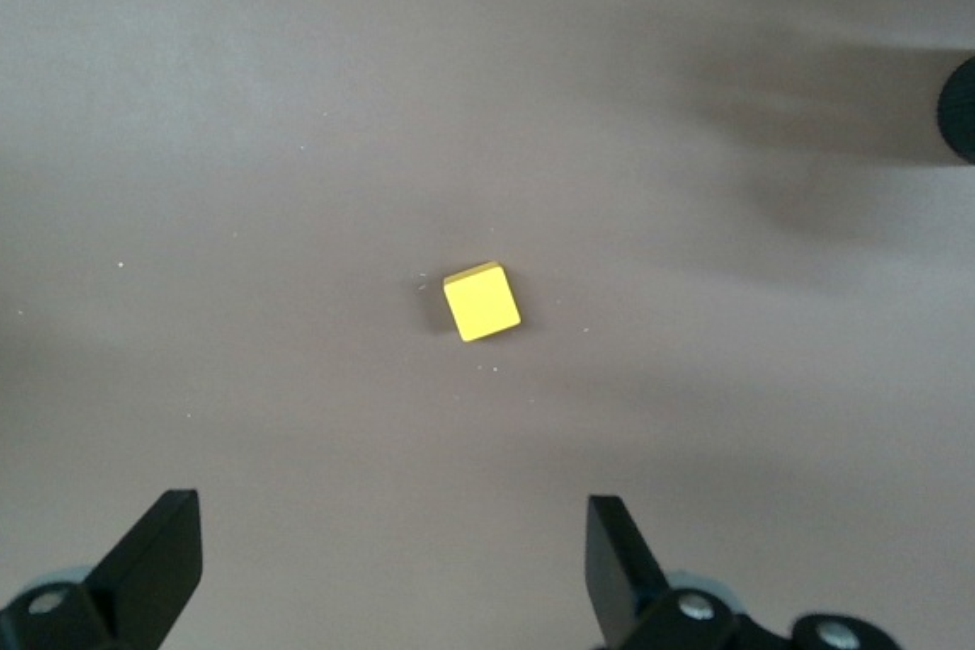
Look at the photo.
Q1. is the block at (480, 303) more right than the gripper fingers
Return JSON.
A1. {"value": true}

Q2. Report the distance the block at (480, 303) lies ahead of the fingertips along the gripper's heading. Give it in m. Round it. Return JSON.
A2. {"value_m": 0.36}

